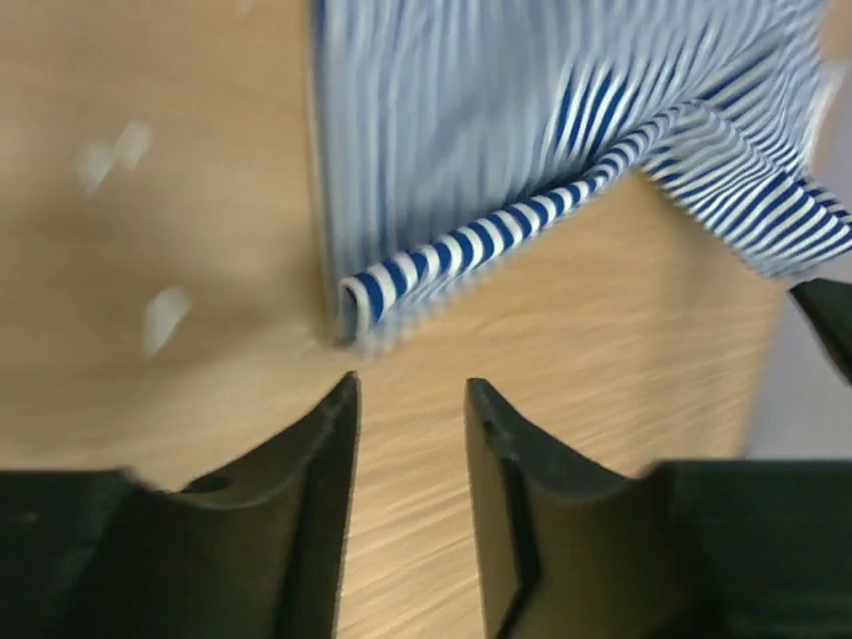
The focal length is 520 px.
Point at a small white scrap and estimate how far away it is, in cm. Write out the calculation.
Location: (169, 305)
Edges: (144, 344), (181, 288)
Size in the image = sqrt((181 - 144)^2 + (344 - 288)^2) = 67 px
Physical size ≈ 1.7 cm
Depth = focal length * physical size / size in the image = 520 * 1.7 / 67 = 13.2 cm
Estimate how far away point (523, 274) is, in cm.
24.2
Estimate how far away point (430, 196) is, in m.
0.19
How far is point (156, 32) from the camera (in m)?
0.12
